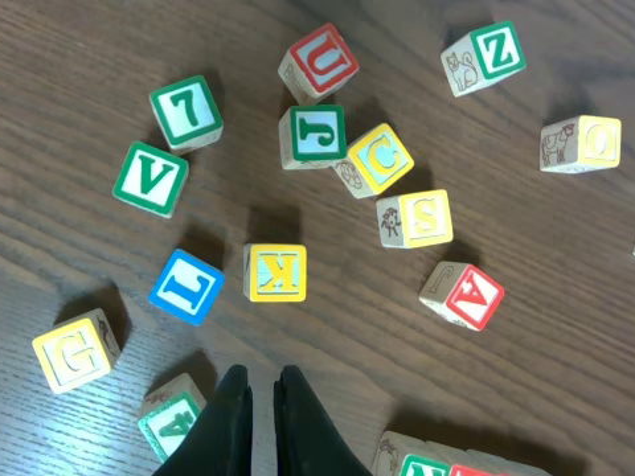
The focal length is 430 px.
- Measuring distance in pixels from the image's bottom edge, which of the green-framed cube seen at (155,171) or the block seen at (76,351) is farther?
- the green-framed cube
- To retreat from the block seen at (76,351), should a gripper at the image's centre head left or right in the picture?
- right
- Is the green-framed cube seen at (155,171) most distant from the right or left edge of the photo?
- right
